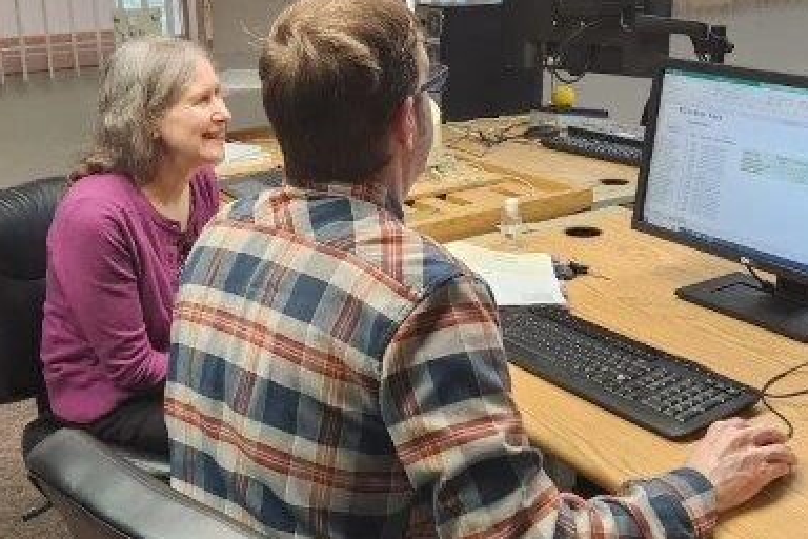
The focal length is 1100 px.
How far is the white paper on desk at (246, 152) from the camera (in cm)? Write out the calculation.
Endpoints: (223, 155), (263, 148)
Physical size ≈ 10.7 cm
Size in the image = √((263 - 223)² + (155 - 148)²) = 41 px
Depth = focal length × physical size / size in the image = 1100 × 10.7 / 41 = 287.1 cm
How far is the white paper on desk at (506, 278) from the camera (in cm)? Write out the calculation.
Endpoints: (447, 243), (566, 304)
Physical size ≈ 24.3 cm
Size in the image = √((566 - 447)² + (304 - 243)²) = 134 px
Depth = focal length × physical size / size in the image = 1100 × 24.3 / 134 = 199.5 cm
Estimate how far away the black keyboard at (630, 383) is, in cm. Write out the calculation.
Endpoints: (500, 308), (751, 409)
Physical size ≈ 38.0 cm
Size in the image = √((751 - 500)² + (409 - 308)²) = 271 px
Depth = focal length × physical size / size in the image = 1100 × 38.0 / 271 = 154.2 cm
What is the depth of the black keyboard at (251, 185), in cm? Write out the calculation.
Endpoints: (221, 191), (282, 178)
Physical size ≈ 14.7 cm
Size in the image = √((282 - 221)² + (191 - 178)²) = 62 px
Depth = focal length × physical size / size in the image = 1100 × 14.7 / 62 = 260.8 cm
